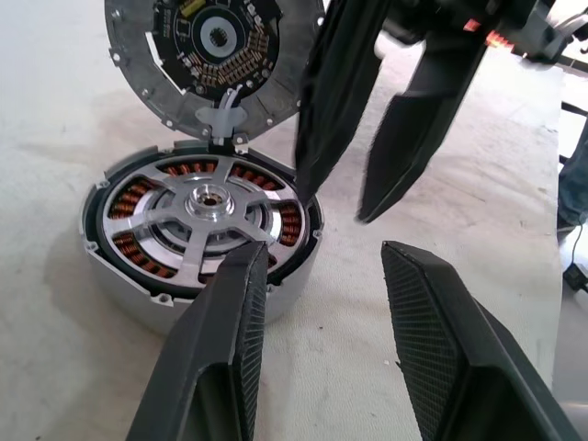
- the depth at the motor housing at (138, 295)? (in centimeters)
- 12.3cm
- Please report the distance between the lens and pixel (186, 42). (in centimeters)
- 14.2cm
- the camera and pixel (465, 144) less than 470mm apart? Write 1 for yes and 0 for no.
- 1
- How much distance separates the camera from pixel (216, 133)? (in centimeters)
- 16.7cm
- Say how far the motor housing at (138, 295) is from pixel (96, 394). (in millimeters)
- 35mm
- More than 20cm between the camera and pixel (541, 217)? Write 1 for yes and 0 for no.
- 1
